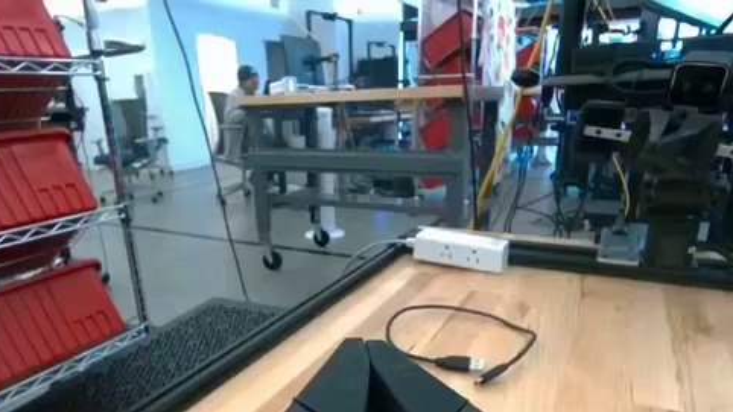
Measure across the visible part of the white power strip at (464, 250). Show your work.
Real span ≈ 13.4 cm
Edges: (416, 242), (507, 258)
Span in pixels = sqrt((507 - 416)^2 + (258 - 242)^2) = 92 px
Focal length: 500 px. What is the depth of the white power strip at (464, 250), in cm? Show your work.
Depth = focal length * real span / span in pixels = 500 * 13.4 / 92 = 72.8 cm
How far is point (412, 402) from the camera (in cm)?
7.5
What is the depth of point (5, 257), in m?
1.133
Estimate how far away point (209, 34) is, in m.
4.654
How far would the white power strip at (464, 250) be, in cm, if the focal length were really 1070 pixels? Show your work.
Depth = focal length * real span / span in pixels = 1070 * 13.4 / 92 = 155.8 cm
